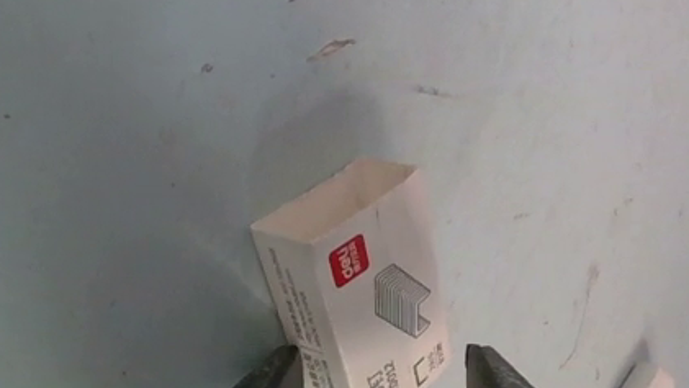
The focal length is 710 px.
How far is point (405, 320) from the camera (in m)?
0.149
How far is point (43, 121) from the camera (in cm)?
9.8
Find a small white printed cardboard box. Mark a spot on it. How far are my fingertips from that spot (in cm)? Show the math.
Where the fingertips would meet: at (380, 363), depth ~ 14.9 cm
Small white printed cardboard box: at (342, 243), depth ~ 12.9 cm
Forward = object depth - fingertip depth = 12.9 - 14.9 = -2.0 cm
Right of the fingertips ~ -0.7 cm
Down from the fingertips ~ -2.4 cm
Total distance = sqrt(forward**2 + right**2 + down**2) = sqrt((-2.0)**2 + (-0.7)**2 + (-2.4)**2) = 3.2 cm
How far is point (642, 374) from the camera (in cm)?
31.1
